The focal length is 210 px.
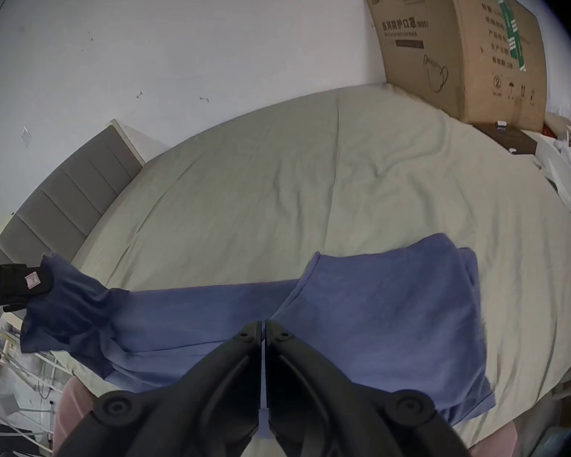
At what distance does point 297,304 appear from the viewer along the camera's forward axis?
20.4 cm

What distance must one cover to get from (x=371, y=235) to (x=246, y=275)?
170 mm

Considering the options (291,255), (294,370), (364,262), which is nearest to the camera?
(294,370)

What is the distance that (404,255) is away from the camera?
8.20 inches

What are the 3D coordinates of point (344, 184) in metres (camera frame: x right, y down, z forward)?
(0.098, -0.073, 0.333)

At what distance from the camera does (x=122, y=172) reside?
90.1cm

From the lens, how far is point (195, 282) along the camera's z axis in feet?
0.916

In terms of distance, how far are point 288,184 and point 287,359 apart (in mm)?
333

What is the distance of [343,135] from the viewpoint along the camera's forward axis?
0.459 metres

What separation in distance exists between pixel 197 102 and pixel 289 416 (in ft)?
3.946

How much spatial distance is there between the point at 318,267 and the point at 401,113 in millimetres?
537

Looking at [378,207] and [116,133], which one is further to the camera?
[116,133]

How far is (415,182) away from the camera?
0.955ft

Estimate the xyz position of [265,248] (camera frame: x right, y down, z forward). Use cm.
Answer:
(-2.7, 2.8, 28.7)

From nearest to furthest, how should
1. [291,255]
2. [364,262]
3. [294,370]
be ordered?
1. [294,370]
2. [364,262]
3. [291,255]

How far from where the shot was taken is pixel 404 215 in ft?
0.843

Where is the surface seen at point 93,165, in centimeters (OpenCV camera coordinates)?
(-96.1, -34.3, 71.2)

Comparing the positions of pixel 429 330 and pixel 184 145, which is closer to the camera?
pixel 429 330

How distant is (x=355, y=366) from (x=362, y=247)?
141mm

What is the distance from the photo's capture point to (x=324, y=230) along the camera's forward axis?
280 millimetres

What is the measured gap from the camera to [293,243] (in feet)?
0.913

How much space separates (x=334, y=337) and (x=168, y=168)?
2.778 feet

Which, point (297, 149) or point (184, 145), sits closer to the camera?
point (297, 149)
